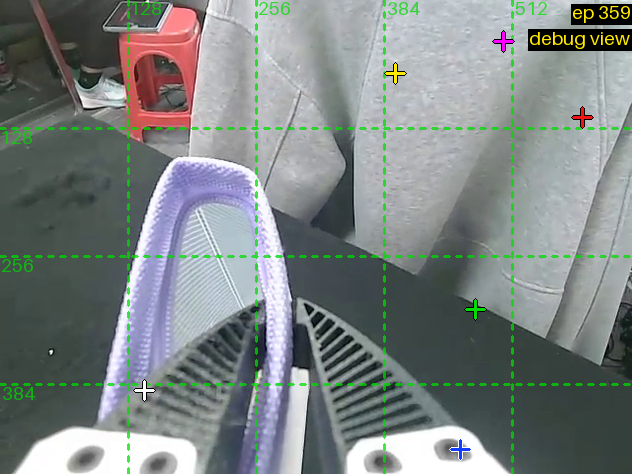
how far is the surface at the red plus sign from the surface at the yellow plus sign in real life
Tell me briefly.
Approximately 18.9 cm.
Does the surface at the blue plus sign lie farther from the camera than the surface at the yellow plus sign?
no
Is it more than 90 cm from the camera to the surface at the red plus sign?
no
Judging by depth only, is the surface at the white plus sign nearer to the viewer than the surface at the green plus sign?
yes
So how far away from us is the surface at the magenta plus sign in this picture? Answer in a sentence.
The surface at the magenta plus sign sits about 41.6 cm away.
